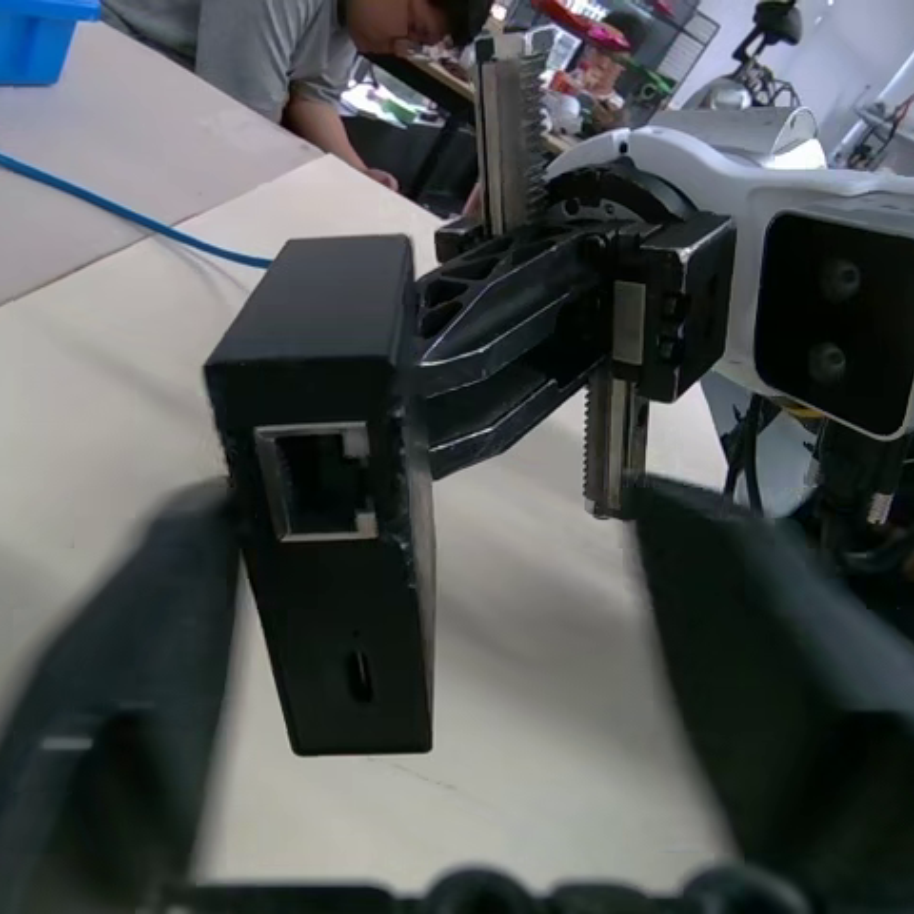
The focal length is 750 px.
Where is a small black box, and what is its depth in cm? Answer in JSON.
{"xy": [309, 376], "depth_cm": 8.2}
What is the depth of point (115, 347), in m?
0.30
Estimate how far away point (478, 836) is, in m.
0.21
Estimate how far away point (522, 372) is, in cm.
14.7
